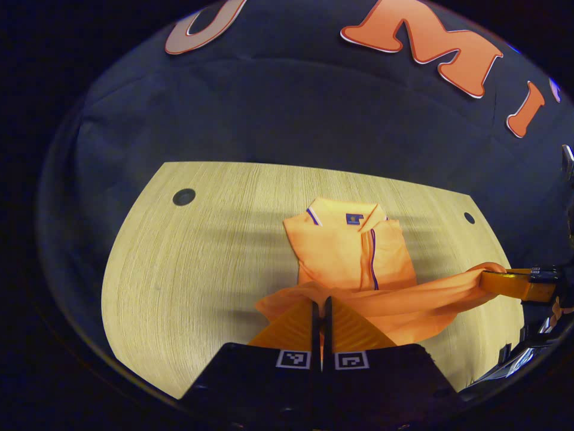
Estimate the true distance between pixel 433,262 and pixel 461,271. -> Around 10.0 cm, point to point.
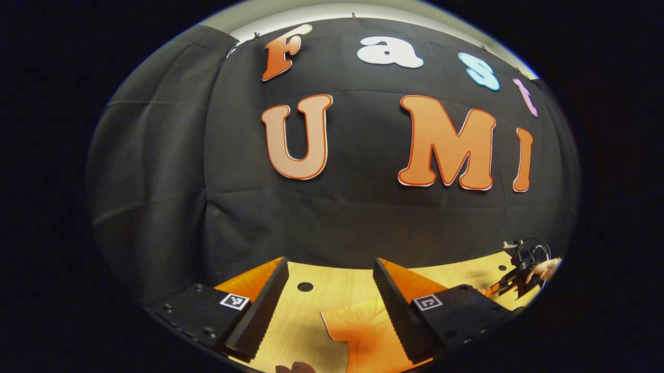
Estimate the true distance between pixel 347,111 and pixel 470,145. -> Around 41.2 cm, point to point.
